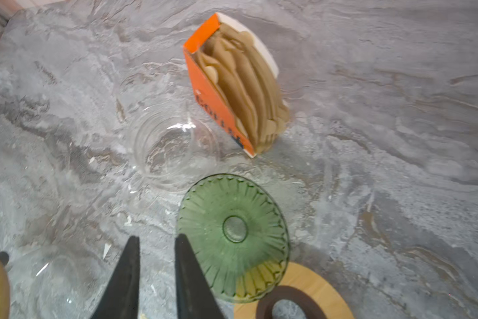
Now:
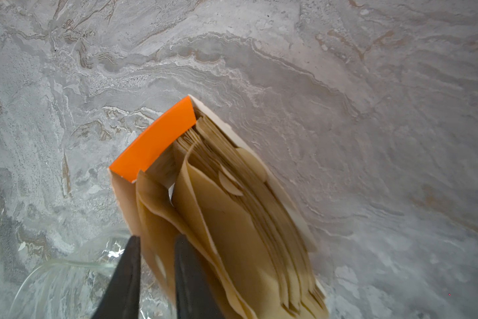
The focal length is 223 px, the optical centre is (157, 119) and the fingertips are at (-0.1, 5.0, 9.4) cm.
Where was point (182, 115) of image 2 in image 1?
[214, 22]
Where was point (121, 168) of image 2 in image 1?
[187, 46]
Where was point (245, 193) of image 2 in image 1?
[246, 51]
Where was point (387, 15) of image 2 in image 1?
out of view
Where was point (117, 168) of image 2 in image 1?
[187, 46]
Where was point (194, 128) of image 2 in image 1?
[218, 29]
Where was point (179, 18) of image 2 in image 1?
[191, 2]
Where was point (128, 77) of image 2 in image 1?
[159, 42]
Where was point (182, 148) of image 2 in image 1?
[214, 39]
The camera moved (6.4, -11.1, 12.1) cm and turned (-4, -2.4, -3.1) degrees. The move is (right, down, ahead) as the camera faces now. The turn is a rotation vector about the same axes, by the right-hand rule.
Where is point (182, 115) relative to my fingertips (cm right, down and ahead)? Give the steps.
In image 1: (214, 22)
Lens distortion: small, but non-square pixels can throw off triangulation
Depth by eye: about 11.3 cm
Right of the camera = (x - centre x) * depth / focal length = (182 - 157) * 11.3 / 223 = 1.3 cm
Down from the camera = (y - centre y) * depth / focal length = (115 - 119) * 11.3 / 223 = -0.2 cm
Offset = (right, down, depth) - fingertips = (1.3, -0.2, 11.3) - (-0.1, 5.0, 9.4) = (1.4, -5.2, 1.9) cm
Is that point where the fingertips would close? no
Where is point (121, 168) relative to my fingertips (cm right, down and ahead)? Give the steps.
In image 1: (187, 46)
Lens distortion: small, but non-square pixels can throw off triangulation
Depth by eye: about 11.1 cm
Right of the camera = (x - centre x) * depth / focal length = (121 - 157) * 11.1 / 223 = -1.8 cm
Down from the camera = (y - centre y) * depth / focal length = (168 - 119) * 11.1 / 223 = 2.4 cm
Offset = (right, down, depth) - fingertips = (-1.8, 2.4, 11.1) - (-0.1, 5.0, 9.4) = (-1.7, -2.6, 1.7) cm
Is that point where the fingertips would close? no
